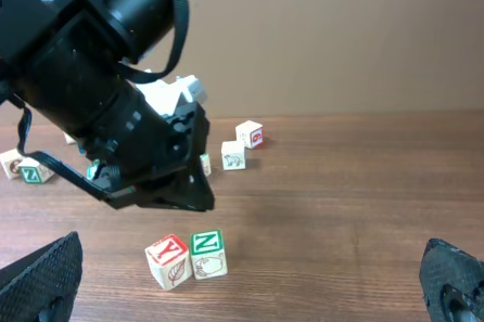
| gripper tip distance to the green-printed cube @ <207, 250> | 240 mm |
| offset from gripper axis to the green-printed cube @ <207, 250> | left 41 mm, down 164 mm |
